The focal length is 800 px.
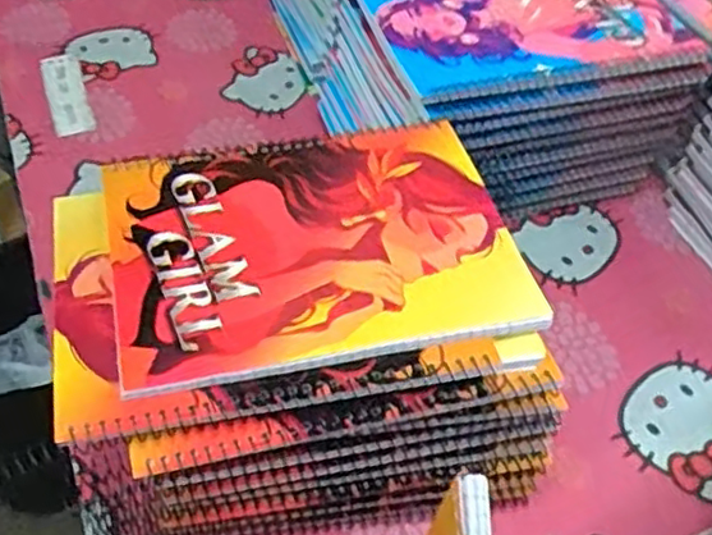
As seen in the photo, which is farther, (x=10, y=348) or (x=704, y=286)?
(x=10, y=348)

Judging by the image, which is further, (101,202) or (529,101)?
(529,101)

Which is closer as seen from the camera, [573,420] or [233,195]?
[233,195]

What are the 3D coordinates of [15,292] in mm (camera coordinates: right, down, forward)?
(-538, 40, 1237)

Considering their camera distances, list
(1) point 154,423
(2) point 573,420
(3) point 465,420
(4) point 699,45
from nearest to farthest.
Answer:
(1) point 154,423
(3) point 465,420
(2) point 573,420
(4) point 699,45

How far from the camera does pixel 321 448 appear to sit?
37.1cm

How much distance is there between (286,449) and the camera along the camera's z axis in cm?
36.6

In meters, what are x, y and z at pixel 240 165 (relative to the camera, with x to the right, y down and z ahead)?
(-0.063, -0.055, 0.432)

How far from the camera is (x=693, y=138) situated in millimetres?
574

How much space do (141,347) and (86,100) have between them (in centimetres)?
36.2

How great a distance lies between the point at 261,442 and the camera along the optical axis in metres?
0.351

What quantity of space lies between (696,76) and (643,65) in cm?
4.7

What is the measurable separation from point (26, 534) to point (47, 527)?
34 millimetres

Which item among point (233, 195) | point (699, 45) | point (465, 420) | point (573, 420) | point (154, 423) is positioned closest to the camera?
point (154, 423)

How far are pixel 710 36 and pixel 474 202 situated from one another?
9.17 inches

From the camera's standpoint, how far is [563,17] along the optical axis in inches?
21.26

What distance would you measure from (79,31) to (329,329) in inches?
19.27

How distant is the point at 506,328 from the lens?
1.233 ft

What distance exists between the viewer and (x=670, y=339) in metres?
0.517

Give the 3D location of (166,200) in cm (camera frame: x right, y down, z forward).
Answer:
(-9.9, -3.5, 41.6)

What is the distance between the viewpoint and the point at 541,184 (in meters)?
0.566

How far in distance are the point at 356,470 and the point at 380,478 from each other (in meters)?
0.015

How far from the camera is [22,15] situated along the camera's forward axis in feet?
2.396
